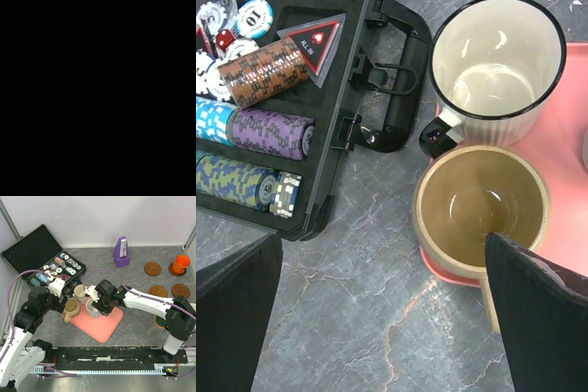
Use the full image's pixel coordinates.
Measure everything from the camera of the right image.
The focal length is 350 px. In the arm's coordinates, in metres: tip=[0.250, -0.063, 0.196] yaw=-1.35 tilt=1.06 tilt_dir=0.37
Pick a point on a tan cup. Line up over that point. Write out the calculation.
Tan cup: pixel (483, 208)
Spot straight below the gripper: (421, 245)
Offset right in the image ~ 0.043 m
Offset up in the image ~ 0.033 m
Image right, in the arm's axes = (cos(yaw), sin(yaw)) = (cos(-1.35), sin(-1.35)) = (0.219, -0.976)
Image up, in the arm's axes = (-sin(yaw), cos(yaw)) = (0.976, 0.219)
Move = offset right * image right + offset up * image up = 0.043 * (0.219, -0.976) + 0.033 * (0.976, 0.219) = (0.042, -0.035) m
Goal = tip + move = (0.250, -0.063) + (0.042, -0.035) = (0.292, -0.098) m
Distance to move = sqrt(0.042**2 + (-0.035)**2) = 0.055 m
Already lined up (within 0.02 m)? 0.055 >= 0.02, so no
